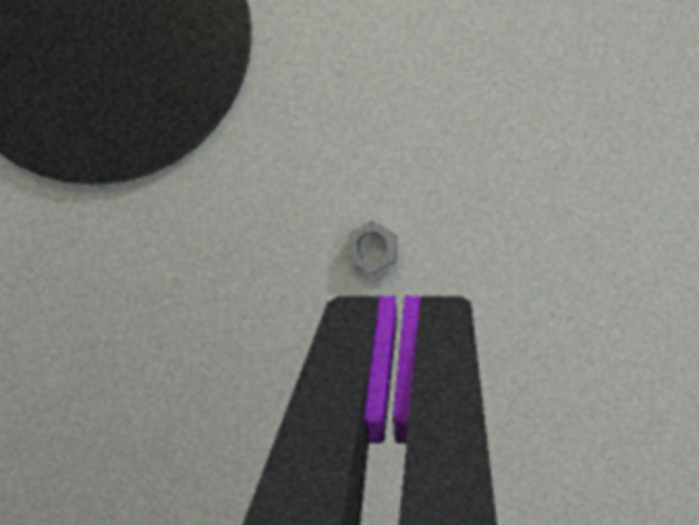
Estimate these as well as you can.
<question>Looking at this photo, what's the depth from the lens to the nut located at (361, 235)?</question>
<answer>251 millimetres</answer>
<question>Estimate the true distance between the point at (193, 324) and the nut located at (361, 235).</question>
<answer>54 millimetres</answer>
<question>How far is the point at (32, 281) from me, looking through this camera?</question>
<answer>271 millimetres</answer>
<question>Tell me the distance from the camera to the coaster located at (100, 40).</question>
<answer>269 millimetres</answer>
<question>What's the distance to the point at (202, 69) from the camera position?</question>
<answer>263 millimetres</answer>
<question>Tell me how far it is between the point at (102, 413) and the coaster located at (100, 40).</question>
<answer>106 millimetres</answer>
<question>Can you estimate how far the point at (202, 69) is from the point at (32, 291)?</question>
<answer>79 millimetres</answer>
